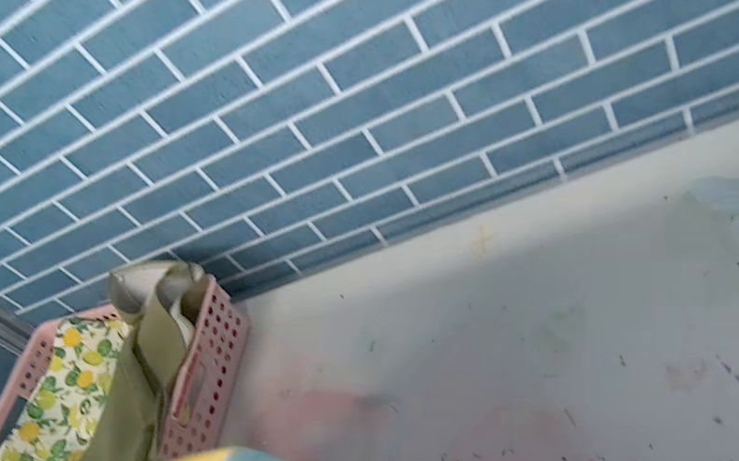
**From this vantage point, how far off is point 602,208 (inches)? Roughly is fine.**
Around 23 in.

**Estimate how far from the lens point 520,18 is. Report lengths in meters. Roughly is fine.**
Looks like 0.55 m.

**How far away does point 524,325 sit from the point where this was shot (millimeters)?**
Somewhere near 559 mm.

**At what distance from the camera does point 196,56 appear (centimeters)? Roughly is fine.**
It's about 60 cm away.

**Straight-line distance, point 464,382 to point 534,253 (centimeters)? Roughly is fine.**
Around 13 cm.

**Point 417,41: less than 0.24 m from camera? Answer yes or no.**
No

